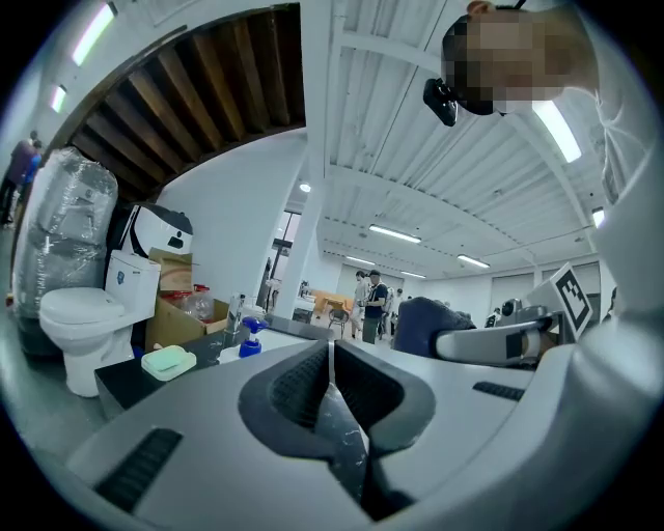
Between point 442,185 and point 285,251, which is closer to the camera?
point 442,185

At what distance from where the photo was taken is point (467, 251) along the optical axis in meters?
3.480

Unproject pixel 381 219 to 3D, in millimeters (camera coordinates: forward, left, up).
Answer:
(3405, -1124, 1013)

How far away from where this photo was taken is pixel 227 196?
4.355 ft

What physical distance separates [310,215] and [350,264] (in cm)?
296.3

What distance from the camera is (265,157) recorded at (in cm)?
144.5

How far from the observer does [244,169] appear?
139.1 centimetres

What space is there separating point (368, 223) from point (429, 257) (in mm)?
2121

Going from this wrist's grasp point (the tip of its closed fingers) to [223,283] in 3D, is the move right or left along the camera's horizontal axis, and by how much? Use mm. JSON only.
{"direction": "left", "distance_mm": 969}

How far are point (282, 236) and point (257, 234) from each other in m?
6.103

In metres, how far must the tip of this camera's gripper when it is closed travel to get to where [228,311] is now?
0.611

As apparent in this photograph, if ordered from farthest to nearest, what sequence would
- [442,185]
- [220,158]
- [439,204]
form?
1. [439,204]
2. [442,185]
3. [220,158]

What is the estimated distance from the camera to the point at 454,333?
0.348 feet

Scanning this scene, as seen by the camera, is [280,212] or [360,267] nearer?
[280,212]

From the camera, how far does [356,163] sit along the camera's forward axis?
78.70 inches

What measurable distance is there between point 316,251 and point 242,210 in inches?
149.12

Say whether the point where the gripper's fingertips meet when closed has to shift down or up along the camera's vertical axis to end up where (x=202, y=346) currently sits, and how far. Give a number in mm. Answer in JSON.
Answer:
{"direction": "down", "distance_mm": 198}

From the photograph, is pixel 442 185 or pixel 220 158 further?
pixel 442 185

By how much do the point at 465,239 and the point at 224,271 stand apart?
14.708ft

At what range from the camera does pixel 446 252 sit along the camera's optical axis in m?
3.923

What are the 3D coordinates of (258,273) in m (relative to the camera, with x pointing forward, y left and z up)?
(1.284, 0.635, -0.084)

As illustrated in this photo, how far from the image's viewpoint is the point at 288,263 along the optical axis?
2163 mm

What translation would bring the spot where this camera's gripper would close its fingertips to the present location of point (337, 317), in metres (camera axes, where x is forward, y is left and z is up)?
(3.954, -0.146, -1.408)

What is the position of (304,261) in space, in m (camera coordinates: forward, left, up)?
(2.207, 0.392, 0.026)

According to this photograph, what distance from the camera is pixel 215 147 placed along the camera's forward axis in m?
1.211

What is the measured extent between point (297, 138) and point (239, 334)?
2031mm

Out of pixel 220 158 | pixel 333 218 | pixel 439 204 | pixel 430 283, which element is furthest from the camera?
pixel 430 283
